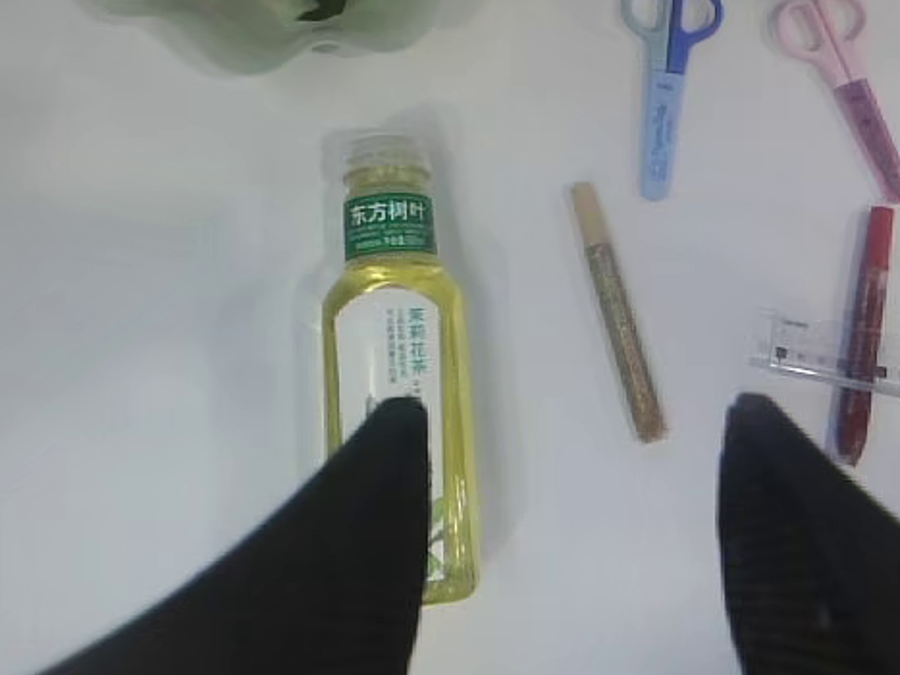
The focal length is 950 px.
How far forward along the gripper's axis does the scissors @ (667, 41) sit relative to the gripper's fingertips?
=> 398 mm.
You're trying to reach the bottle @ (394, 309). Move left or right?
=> Left.
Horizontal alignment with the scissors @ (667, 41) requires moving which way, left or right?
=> Right.
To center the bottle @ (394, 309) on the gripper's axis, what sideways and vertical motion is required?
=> Left: 74 mm and down: 109 mm.
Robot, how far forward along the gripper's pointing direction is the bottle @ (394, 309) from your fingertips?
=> 255 mm.
